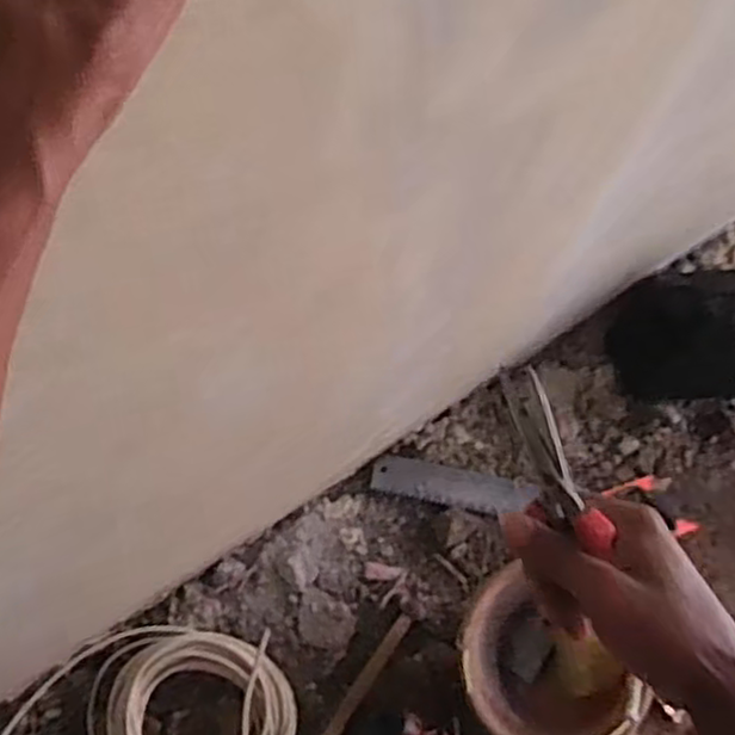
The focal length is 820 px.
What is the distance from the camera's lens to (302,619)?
1.450 meters

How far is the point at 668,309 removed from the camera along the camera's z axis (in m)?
1.514

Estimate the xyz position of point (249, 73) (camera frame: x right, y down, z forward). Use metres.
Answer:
(-0.070, -0.172, 0.466)

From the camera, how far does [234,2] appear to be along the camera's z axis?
42.4cm

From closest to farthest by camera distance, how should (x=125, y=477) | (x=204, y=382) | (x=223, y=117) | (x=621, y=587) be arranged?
(x=621, y=587)
(x=223, y=117)
(x=204, y=382)
(x=125, y=477)

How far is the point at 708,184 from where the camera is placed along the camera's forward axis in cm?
138.5

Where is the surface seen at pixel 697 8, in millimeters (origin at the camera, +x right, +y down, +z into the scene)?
(311, -347, 821)

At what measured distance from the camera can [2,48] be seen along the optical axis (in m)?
0.250

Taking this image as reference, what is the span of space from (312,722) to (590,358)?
2.741ft

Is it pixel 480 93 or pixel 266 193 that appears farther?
pixel 480 93

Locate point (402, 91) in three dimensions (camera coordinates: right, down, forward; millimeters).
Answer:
(22, -202, 598)

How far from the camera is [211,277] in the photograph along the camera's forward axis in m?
0.649

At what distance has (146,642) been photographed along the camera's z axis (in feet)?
4.614

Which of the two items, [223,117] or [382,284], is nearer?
[223,117]

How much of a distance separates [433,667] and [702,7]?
1.070 metres

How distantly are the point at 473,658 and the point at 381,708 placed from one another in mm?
213

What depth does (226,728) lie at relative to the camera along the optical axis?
1404mm

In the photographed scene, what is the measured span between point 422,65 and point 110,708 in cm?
116.1

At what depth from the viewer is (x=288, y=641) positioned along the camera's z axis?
56.87 inches

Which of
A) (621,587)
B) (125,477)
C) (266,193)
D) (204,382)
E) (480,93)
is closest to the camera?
(621,587)

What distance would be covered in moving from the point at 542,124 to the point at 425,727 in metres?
1.010

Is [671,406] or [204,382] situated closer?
[204,382]

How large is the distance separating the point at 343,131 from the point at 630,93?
17.35 inches
